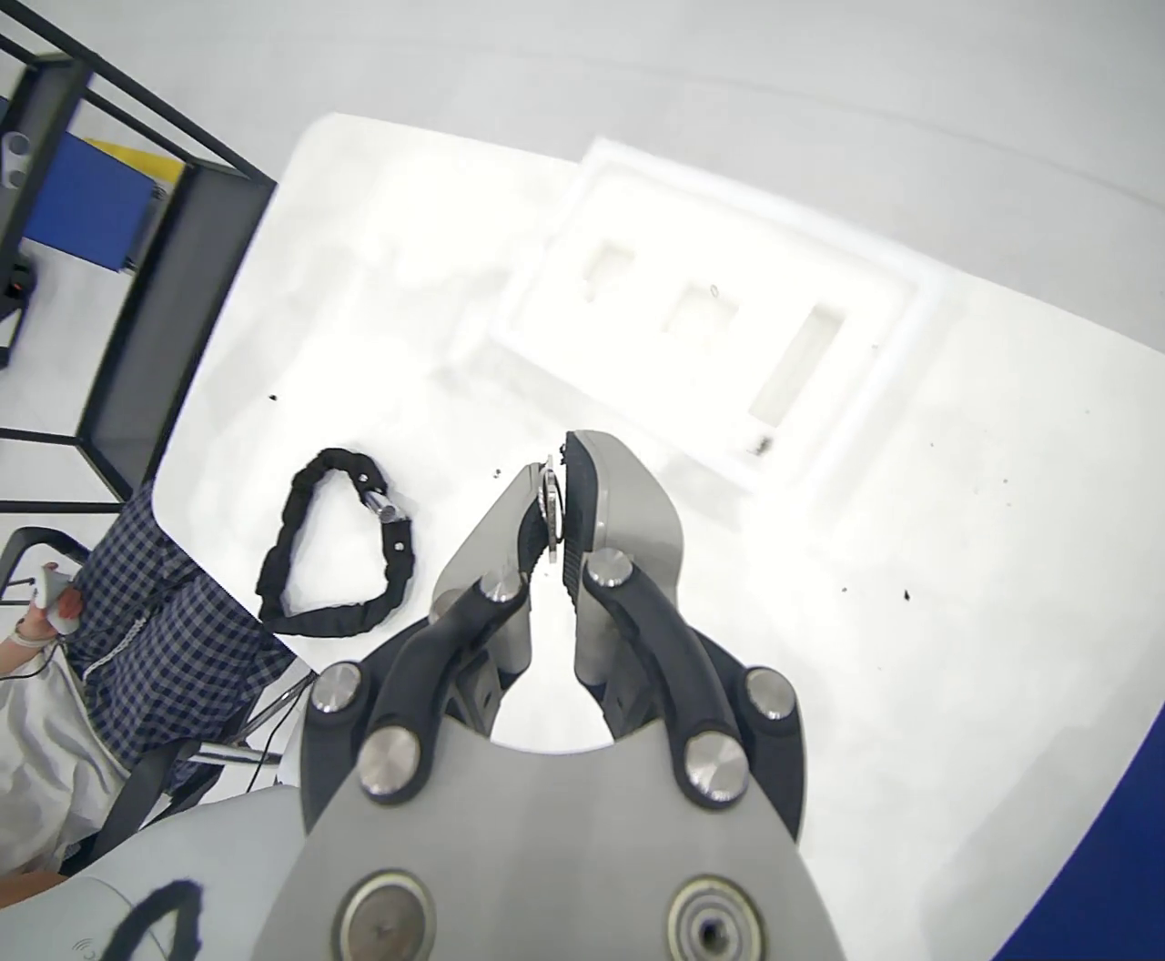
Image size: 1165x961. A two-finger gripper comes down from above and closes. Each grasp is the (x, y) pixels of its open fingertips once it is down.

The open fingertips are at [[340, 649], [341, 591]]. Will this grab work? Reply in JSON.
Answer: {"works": true}

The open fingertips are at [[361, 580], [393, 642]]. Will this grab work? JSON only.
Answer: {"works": true}

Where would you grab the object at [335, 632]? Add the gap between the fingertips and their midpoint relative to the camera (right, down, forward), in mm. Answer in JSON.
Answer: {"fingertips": [[349, 593], [354, 648]], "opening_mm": 56, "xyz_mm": [-224, 164, 450]}

